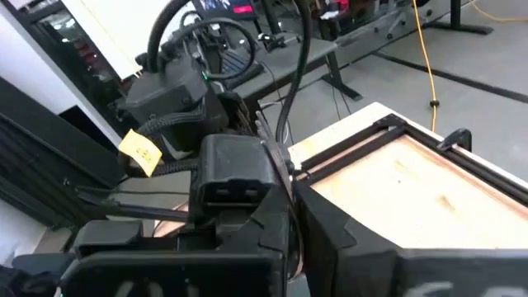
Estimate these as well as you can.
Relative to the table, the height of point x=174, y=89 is 43.0 centimeters.
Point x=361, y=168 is 0.0 centimeters above the table.
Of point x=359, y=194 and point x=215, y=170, point x=359, y=194 is lower.
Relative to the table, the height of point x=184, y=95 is 42.2 centimeters.
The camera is 47.7 centimeters above the table.
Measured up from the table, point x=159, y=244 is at 35.7 centimeters.
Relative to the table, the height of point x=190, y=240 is 35.8 centimeters.
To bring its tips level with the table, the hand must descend 40.0 centimeters.
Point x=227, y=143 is 39.7 centimeters above the table.
